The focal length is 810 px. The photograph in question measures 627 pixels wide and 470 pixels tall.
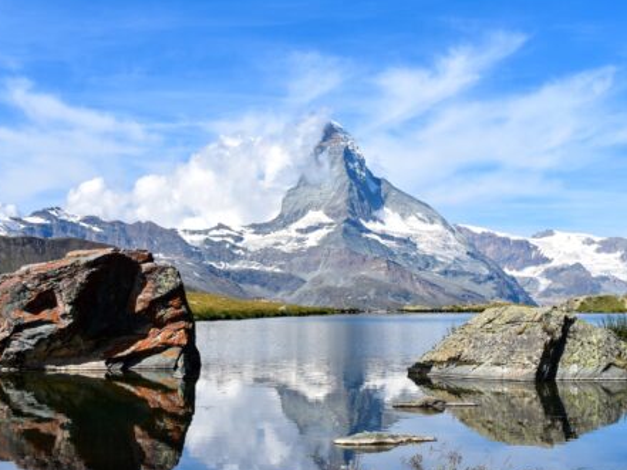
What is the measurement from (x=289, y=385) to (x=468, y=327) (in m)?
15.0

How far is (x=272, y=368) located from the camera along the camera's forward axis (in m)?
65.5

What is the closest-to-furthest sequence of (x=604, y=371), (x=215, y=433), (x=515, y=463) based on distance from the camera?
(x=515, y=463), (x=215, y=433), (x=604, y=371)

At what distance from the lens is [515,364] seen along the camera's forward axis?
53804 millimetres

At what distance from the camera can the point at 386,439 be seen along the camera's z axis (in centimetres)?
3181

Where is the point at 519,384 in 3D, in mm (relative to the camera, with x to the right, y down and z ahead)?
(13460, 9754, 52147)

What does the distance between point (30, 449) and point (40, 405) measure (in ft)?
37.9

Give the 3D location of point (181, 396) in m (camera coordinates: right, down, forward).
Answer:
(-7.48, 9.19, 45.82)

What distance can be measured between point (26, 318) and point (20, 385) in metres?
8.01

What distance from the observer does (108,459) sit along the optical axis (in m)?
28.1

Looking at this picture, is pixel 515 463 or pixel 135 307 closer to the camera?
pixel 515 463

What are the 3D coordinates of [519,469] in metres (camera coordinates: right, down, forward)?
(6.91, 7.86, 26.74)

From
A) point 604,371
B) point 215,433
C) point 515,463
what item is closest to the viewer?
point 515,463

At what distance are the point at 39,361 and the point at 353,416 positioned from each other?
2870 centimetres

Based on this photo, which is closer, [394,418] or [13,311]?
[394,418]

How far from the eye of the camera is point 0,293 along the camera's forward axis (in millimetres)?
57907

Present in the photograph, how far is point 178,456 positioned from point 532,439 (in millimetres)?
14148

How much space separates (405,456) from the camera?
2866 centimetres

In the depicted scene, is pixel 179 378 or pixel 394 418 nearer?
pixel 394 418

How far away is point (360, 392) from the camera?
161ft

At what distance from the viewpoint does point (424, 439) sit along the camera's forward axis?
32.0 metres

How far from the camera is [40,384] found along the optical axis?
5060 cm

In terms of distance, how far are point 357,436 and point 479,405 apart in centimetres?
1234
